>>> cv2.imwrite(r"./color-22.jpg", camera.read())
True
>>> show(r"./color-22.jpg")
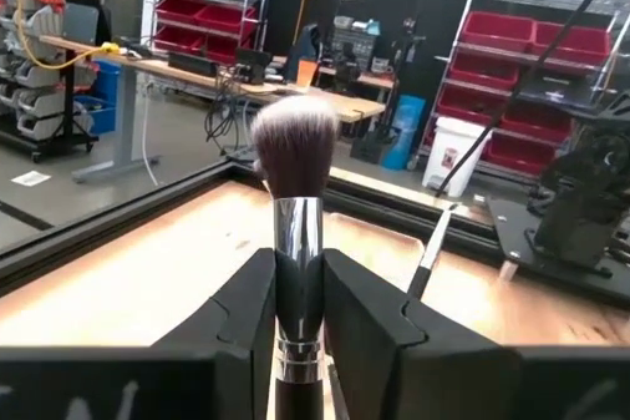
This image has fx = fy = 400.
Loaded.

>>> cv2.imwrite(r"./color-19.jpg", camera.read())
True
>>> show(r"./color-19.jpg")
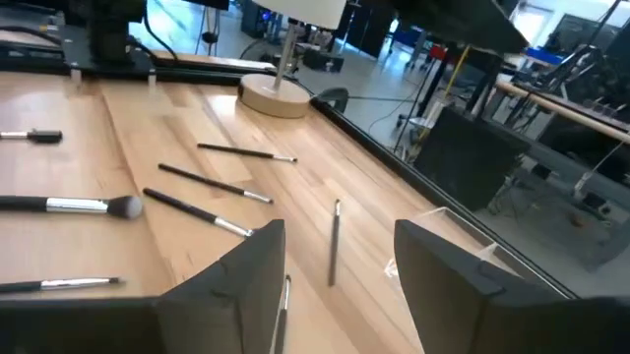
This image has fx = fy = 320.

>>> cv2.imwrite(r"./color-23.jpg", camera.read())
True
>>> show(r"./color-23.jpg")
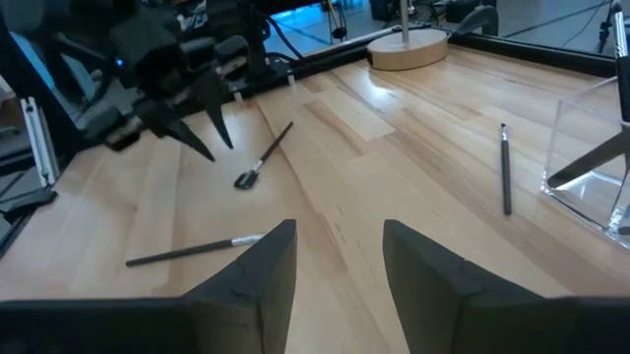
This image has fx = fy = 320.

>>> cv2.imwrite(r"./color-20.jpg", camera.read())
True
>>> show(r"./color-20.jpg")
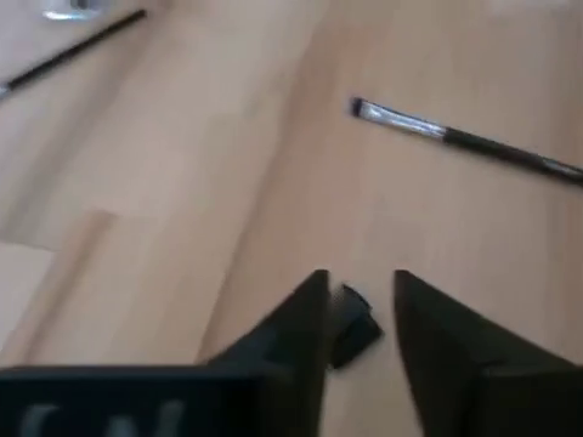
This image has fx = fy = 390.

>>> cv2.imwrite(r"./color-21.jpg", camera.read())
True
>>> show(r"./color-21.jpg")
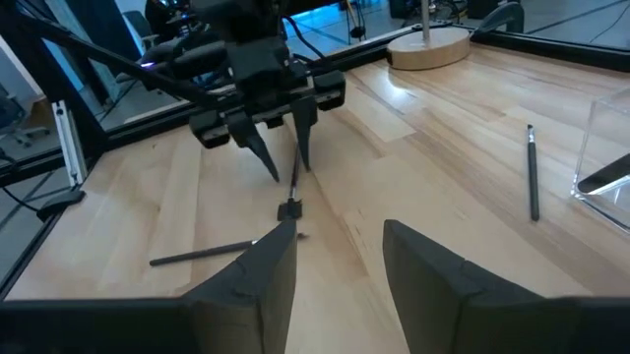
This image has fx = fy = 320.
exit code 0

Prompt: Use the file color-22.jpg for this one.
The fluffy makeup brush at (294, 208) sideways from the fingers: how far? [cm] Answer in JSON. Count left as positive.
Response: {"left_cm": 0.2}

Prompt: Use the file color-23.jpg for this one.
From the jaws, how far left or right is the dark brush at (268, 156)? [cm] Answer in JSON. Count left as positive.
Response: {"left_cm": 6.7}

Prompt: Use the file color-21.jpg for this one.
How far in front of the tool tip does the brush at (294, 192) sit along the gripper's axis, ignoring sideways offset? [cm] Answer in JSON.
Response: {"result_cm": 21.9}

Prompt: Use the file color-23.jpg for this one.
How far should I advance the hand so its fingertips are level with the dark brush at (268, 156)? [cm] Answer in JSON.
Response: {"result_cm": 29.4}

